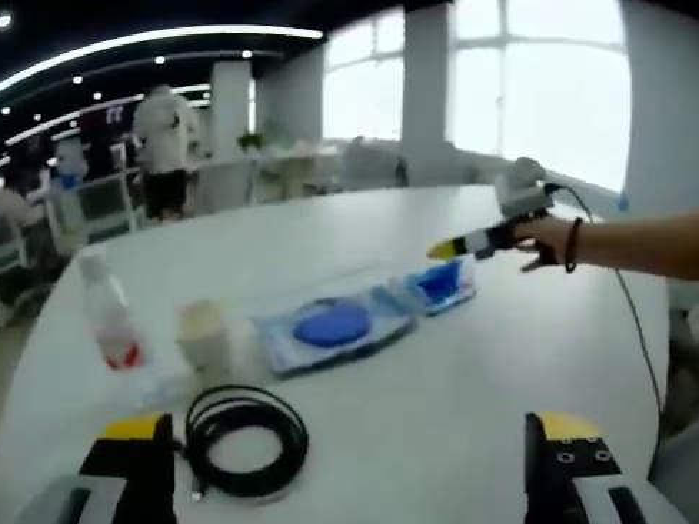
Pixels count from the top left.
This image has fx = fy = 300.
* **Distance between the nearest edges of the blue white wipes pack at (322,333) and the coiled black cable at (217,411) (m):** 0.032
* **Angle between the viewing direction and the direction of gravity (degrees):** 66
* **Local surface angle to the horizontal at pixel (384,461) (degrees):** 0
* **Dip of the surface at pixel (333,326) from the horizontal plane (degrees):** 2
